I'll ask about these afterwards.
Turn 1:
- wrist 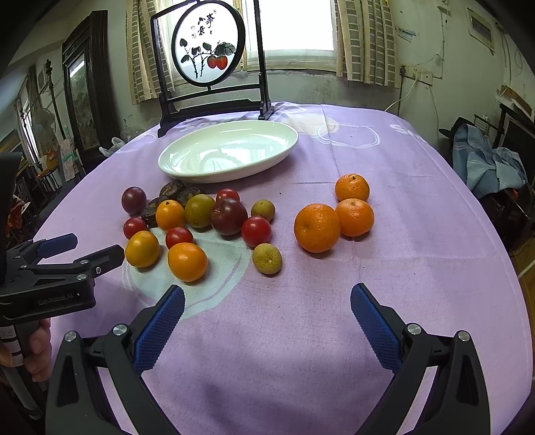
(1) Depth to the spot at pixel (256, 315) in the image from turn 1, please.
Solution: 15.3cm
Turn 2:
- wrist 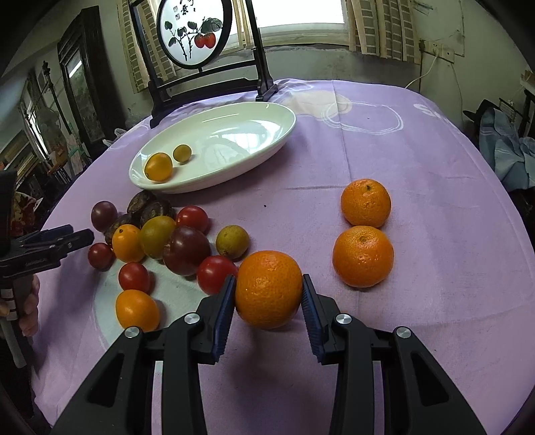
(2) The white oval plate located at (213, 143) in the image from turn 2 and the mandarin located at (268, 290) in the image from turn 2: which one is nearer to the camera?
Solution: The mandarin
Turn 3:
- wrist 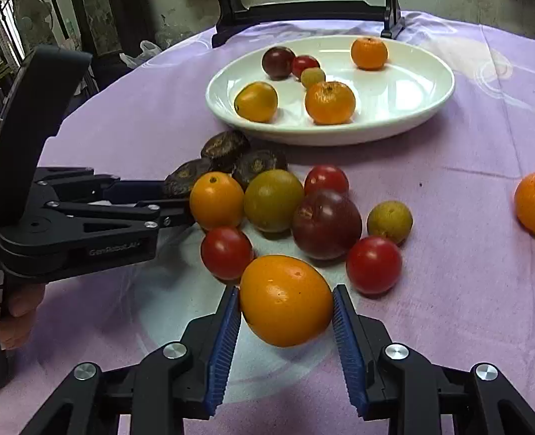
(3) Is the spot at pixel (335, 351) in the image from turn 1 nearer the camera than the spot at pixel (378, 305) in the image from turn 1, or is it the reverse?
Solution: The spot at pixel (378, 305) in the image from turn 1
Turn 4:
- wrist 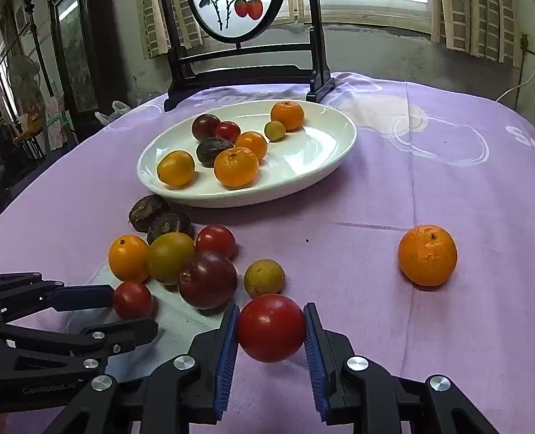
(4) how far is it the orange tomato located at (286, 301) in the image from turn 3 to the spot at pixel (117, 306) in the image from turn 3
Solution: 13.2cm
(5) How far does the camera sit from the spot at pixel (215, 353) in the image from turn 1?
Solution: 13.1cm
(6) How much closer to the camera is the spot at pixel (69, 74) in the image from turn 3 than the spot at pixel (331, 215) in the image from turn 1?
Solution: 7.7cm
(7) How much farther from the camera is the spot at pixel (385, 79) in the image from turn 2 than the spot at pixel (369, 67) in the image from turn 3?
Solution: 38.6cm
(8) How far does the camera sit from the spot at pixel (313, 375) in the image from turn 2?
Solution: 9.8cm
